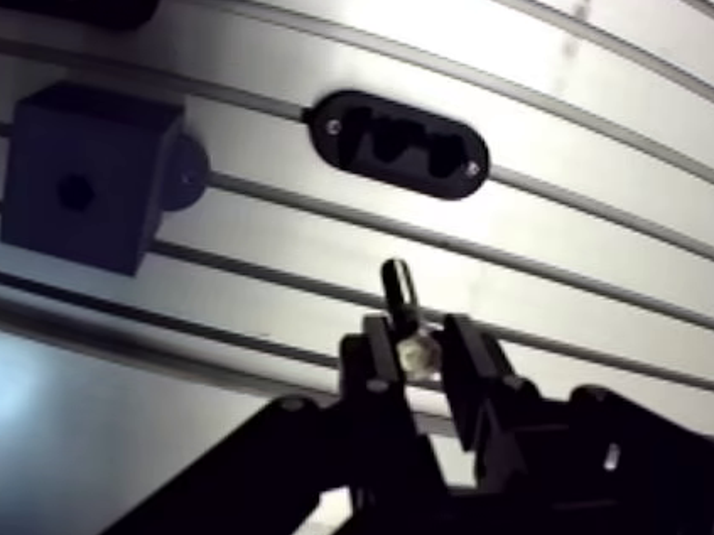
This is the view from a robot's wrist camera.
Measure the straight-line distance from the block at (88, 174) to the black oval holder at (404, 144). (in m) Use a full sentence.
The distance separating the block at (88, 174) and the black oval holder at (404, 144) is roughly 0.165 metres.

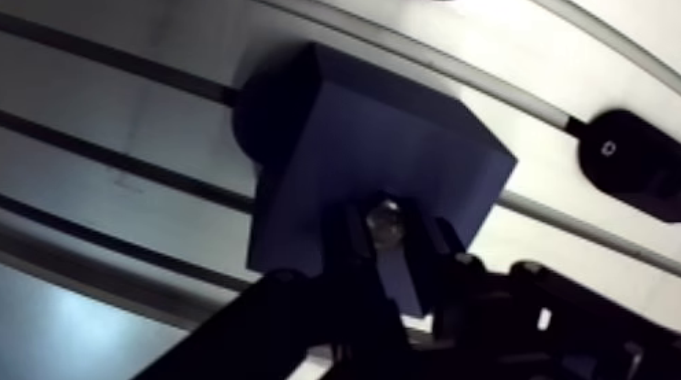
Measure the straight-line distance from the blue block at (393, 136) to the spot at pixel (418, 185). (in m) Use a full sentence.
The distance separating the blue block at (393, 136) and the spot at pixel (418, 185) is roughly 0.020 metres.

